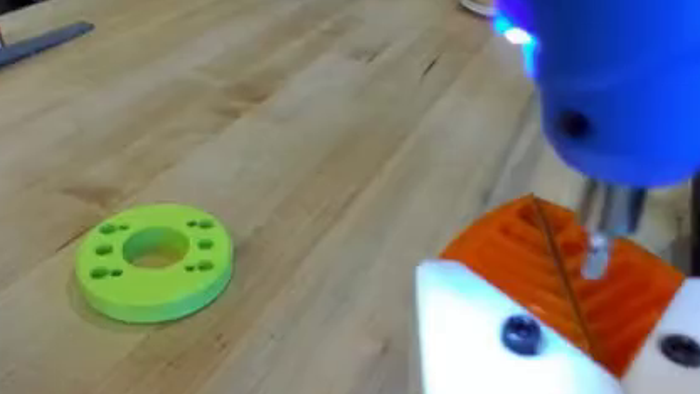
How far off is point <130, 32> from whoever took this picture, in centimeters? Number only.
=> 65.9
How far off is point <421, 172> from whoever took this picture, in centimeters? Number only.
=> 50.1
How far off is point <155, 79> from whoever took this picture, in centimeters? Number only.
=> 58.3
How far off is point <354, 61> from whoever took this picture, in centimeters? Number only.
=> 65.6
How far off is point <221, 37> from whoever took this picture, in centimeters? Number only.
=> 67.0
How far off is point <83, 263> from whoever took this picture, in centimeters? Number only.
=> 36.2
